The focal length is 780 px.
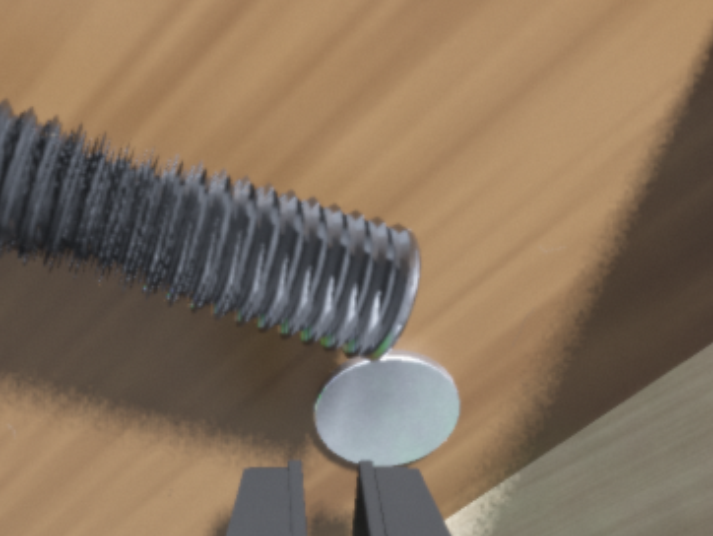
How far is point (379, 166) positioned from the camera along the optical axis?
0.315 ft

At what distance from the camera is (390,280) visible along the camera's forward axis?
8.1 cm

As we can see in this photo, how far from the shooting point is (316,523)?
0.130 m

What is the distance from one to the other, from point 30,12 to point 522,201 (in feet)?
0.207

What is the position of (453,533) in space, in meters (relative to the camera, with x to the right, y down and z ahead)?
(0.016, 0.044, 0.136)

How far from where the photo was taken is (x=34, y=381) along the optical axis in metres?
0.108

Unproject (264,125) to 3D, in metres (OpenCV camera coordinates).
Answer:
(-0.011, -0.017, 0.091)

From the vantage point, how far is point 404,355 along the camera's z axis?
0.111 meters

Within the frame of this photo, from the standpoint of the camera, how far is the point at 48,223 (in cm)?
7.1

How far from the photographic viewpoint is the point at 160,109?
8.9cm

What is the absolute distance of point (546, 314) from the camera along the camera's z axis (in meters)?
0.112

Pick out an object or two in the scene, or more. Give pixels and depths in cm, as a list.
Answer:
- coin [387, 408]: 11.5 cm
